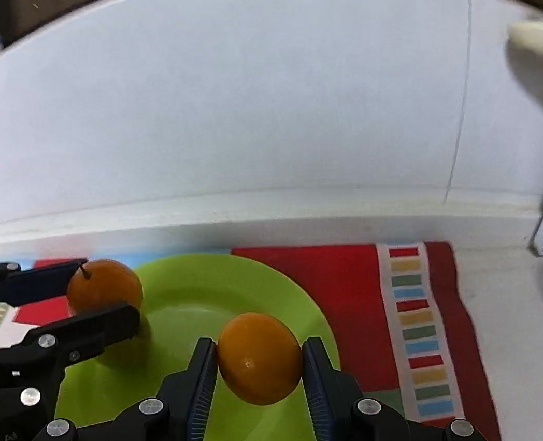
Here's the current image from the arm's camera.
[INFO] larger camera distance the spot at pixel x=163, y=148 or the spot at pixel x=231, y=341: The spot at pixel x=163, y=148
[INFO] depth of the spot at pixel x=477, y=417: 151 mm
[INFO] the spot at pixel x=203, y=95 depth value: 227 mm
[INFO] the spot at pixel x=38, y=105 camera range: 219 mm
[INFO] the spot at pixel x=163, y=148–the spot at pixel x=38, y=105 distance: 133 mm
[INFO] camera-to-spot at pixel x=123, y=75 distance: 213 mm
